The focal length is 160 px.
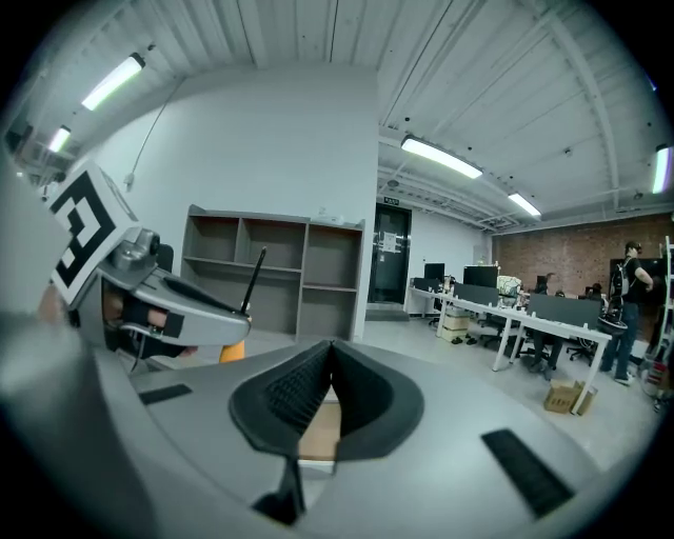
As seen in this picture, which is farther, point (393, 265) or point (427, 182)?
point (393, 265)

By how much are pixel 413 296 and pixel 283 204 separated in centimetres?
357.3

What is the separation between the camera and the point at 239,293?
744mm

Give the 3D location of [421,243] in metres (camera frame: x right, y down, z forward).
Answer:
(2.074, -0.518, 3.559)

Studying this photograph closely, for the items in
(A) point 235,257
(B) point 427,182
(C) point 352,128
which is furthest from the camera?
(B) point 427,182

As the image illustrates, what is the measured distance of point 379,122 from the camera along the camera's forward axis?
1517 mm

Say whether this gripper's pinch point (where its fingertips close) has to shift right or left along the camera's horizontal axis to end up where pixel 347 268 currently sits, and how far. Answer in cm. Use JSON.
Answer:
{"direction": "right", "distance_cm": 6.1}

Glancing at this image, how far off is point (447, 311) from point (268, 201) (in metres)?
2.98

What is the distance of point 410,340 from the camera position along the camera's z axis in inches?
89.39

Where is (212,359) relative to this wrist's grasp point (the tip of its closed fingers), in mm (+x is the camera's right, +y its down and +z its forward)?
(-413, 268, 301)

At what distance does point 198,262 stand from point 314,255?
640mm

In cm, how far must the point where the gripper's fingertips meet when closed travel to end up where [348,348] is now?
1.9

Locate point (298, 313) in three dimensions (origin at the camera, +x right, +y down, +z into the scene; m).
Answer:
(-0.164, 0.210, 0.662)

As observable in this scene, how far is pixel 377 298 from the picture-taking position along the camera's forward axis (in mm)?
3597

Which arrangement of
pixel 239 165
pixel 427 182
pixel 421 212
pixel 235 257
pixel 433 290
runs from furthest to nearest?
pixel 421 212 > pixel 433 290 > pixel 427 182 > pixel 239 165 > pixel 235 257

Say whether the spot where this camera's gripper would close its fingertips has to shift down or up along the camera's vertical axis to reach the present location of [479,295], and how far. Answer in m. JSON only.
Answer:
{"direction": "down", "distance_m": 0.360}

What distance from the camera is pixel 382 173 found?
93.12 inches

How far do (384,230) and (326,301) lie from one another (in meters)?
3.23

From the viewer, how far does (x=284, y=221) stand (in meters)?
0.66

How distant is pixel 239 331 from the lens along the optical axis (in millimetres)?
120

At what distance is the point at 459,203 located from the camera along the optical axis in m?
3.03

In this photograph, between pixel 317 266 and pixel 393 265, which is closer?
pixel 317 266

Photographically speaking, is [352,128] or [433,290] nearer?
[352,128]

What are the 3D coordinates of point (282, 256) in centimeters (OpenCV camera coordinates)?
(-26.9, -4.4, 77.0)

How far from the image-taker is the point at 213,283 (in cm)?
72.3

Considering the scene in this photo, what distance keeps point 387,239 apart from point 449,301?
1.92 metres

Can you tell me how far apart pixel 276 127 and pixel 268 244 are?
28.53 inches
